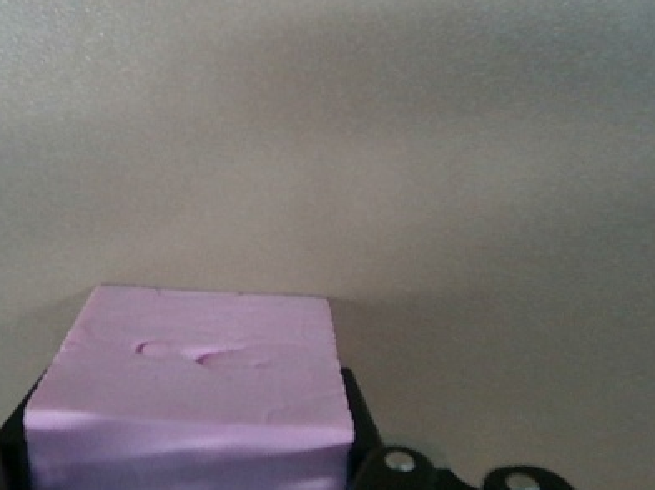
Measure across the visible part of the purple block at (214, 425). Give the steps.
Real size: about 6.0 cm
Endpoints: (25, 425), (351, 425)
Size in the image = 351 - 25 = 326 px
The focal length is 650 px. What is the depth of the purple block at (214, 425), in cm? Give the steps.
Depth = focal length * real size / size in the image = 650 * 6.0 / 326 = 12.0 cm
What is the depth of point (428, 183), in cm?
16.4
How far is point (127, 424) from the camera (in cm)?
11.5
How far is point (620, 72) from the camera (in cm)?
15.6
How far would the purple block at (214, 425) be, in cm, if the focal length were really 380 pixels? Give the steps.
Depth = focal length * real size / size in the image = 380 * 6.0 / 326 = 7.0 cm
